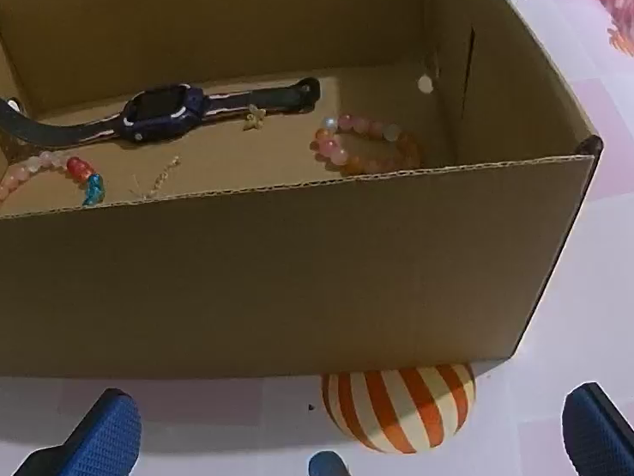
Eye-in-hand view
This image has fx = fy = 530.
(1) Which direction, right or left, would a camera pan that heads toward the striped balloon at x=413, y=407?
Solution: right
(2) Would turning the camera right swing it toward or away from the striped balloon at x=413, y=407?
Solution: toward
